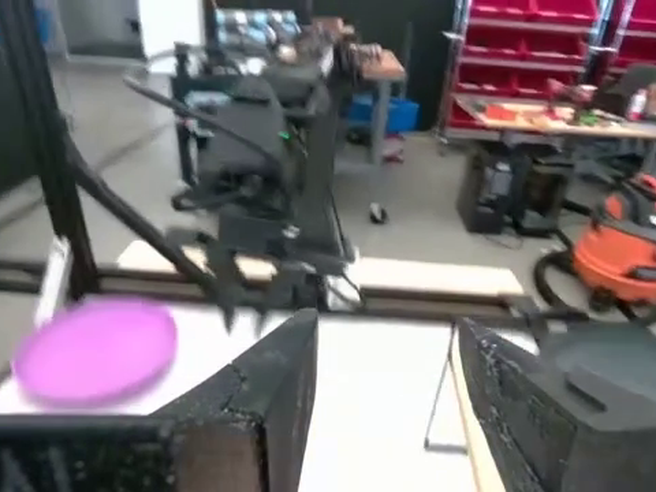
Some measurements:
Looking at pixel (x=63, y=399) and pixel (x=390, y=234), the camera sits closer to pixel (x=63, y=399).
From the camera's viewpoint, the closer of pixel (x=10, y=182) and pixel (x=607, y=248) is pixel (x=607, y=248).
The camera is separated from pixel (x=43, y=306) by 0.64 m.
